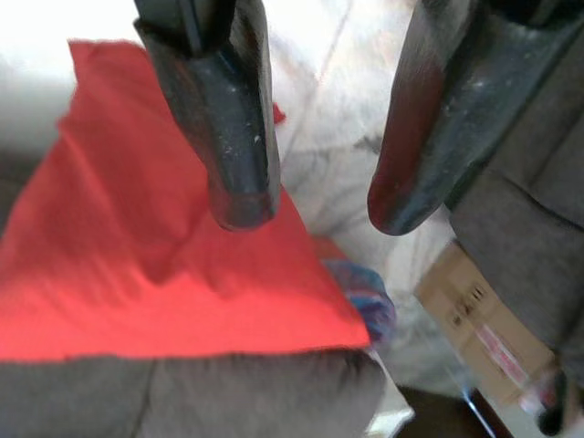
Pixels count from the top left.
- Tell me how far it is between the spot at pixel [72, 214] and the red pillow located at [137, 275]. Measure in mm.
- approx 83 millimetres
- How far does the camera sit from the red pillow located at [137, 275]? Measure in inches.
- 11.3 inches or so.
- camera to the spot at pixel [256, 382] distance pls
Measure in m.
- It's 0.367 metres away.
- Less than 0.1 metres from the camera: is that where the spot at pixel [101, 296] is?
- No
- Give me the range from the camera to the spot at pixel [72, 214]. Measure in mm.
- Maybe 306 millimetres.
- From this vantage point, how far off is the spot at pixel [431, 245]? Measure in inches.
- Close to 43.6 inches.
